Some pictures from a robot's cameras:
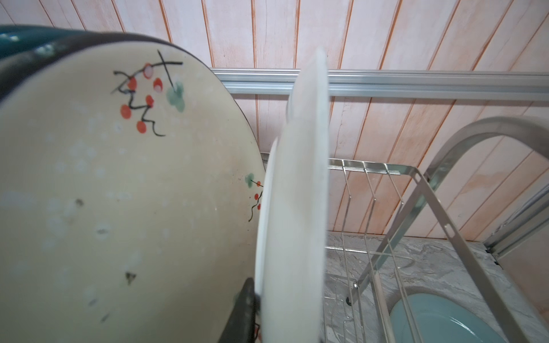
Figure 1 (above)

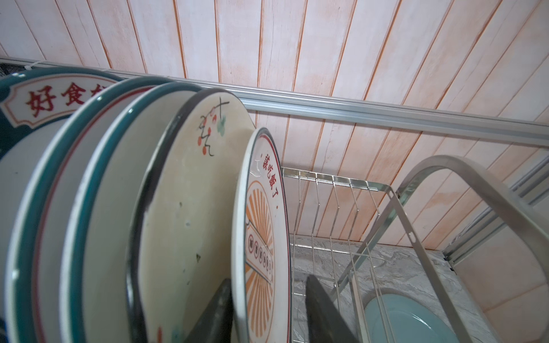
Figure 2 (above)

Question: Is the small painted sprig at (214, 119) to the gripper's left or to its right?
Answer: left

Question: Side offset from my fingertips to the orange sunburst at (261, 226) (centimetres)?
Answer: left: 0.5

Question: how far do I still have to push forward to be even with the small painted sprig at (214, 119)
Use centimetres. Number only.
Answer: 5.9

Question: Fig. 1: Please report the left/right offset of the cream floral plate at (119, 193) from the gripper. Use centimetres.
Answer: left: 6.1

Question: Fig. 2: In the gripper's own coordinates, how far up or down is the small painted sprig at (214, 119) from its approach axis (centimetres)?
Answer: up: 6.4

